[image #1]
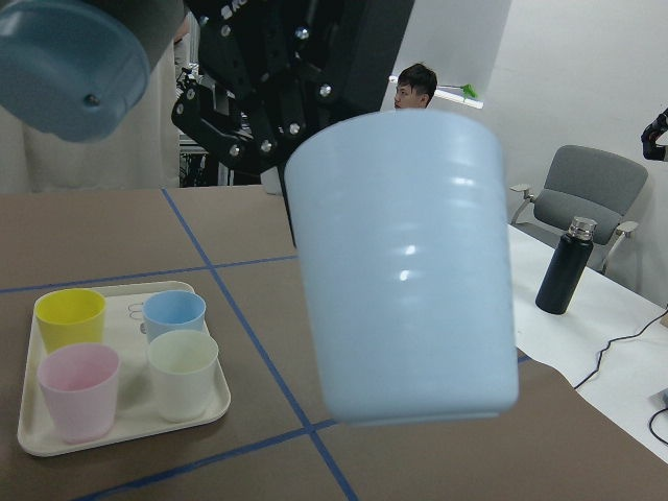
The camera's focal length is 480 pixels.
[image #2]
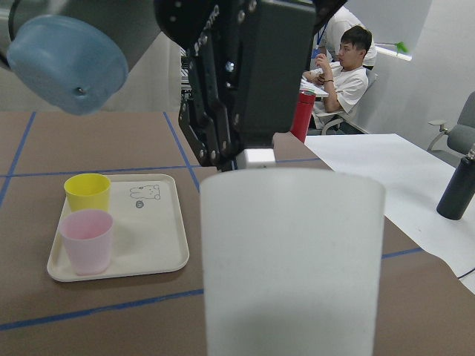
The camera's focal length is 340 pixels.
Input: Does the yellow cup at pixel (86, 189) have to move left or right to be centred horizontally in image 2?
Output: right
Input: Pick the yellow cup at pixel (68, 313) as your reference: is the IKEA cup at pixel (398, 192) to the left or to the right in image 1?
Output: right
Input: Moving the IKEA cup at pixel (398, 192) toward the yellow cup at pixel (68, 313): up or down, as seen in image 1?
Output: down
